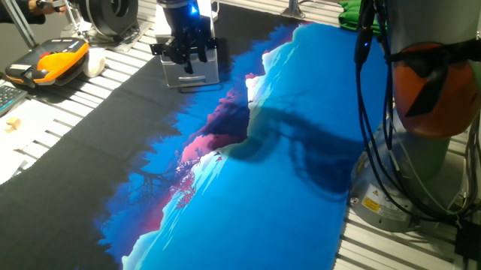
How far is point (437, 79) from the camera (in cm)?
46.8
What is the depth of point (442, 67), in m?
0.461
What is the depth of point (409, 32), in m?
0.475
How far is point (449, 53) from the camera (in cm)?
45.3
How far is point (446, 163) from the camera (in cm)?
64.0
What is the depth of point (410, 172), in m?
0.648
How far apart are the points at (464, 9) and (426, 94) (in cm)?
11.5
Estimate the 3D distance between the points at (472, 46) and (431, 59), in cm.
4.8
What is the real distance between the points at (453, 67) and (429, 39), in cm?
4.8
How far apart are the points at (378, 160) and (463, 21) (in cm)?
32.1
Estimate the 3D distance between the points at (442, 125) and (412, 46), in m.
0.120
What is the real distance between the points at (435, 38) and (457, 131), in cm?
13.5
